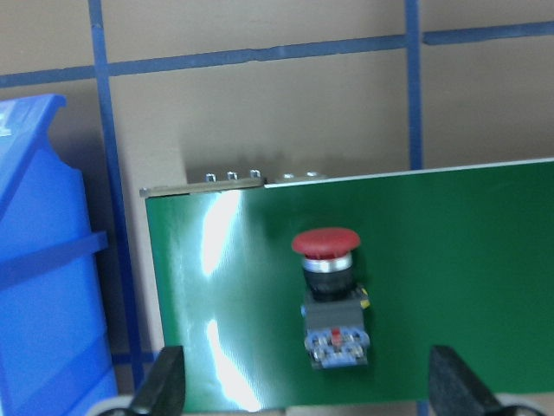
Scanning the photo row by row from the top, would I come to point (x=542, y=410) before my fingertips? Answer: No.
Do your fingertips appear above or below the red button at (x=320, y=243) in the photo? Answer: In the photo, the fingertips are below the red button at (x=320, y=243).
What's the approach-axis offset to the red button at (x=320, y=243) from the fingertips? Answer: Around 8.7 centimetres forward.
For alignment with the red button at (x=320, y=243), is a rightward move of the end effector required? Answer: Yes
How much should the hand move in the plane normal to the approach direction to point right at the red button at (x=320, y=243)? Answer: Shift 1.2 centimetres right and 2.7 centimetres up.
